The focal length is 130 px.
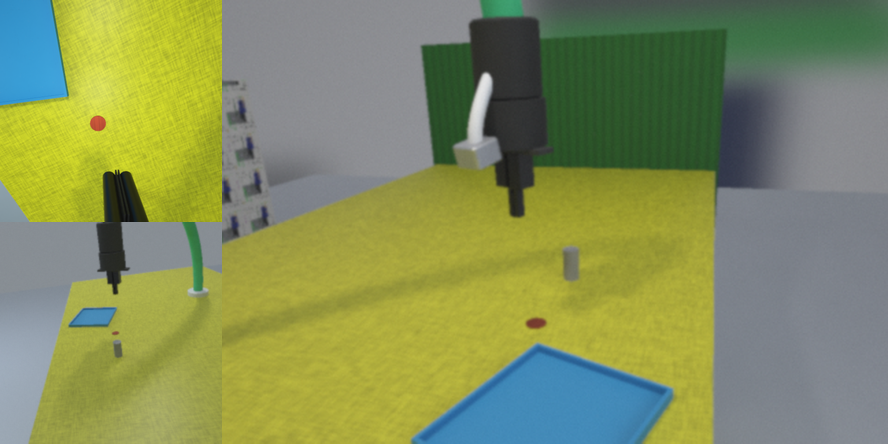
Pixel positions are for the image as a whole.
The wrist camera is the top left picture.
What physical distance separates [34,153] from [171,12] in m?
0.30

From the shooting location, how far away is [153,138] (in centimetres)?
22.8

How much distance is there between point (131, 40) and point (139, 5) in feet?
0.15

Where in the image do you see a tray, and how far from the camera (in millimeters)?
(5, 51), 175 millimeters

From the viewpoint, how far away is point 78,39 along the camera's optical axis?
18.5cm

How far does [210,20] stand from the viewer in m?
0.20

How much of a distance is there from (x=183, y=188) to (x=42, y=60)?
0.32m

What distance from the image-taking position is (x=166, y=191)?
253 millimetres

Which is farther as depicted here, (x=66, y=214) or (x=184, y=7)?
(x=66, y=214)

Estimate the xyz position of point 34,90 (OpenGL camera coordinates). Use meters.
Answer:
(-0.117, 0.032, -0.190)

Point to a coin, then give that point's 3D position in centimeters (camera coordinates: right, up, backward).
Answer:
[97, 123], at (-2.2, -1.9, -21.2)

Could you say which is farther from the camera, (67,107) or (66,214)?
(66,214)

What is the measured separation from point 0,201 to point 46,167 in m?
1.61

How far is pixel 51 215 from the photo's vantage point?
245 millimetres

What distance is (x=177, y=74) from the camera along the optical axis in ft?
0.69

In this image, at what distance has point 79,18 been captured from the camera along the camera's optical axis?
179mm

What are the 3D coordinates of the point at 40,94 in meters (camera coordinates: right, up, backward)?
(-0.108, 0.026, -0.192)

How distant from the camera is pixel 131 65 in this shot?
200 millimetres
